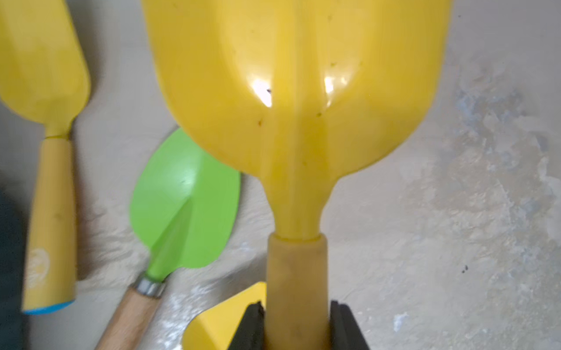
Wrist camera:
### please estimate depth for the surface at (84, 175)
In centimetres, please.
The depth is 22.7 centimetres.

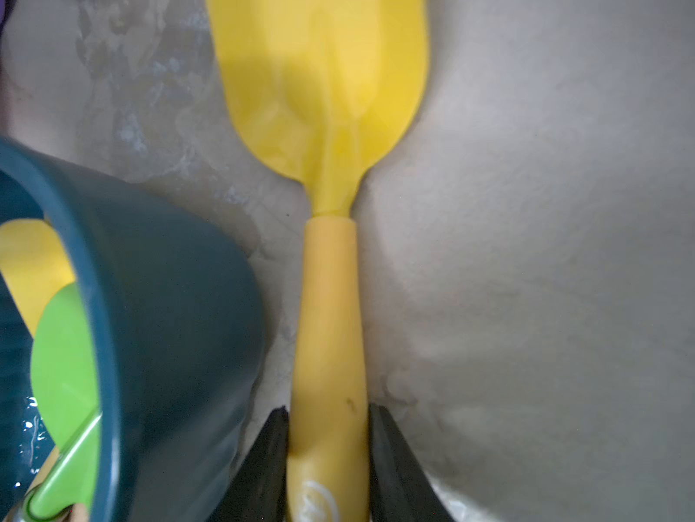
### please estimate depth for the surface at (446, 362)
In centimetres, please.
The depth is 9.7 centimetres.

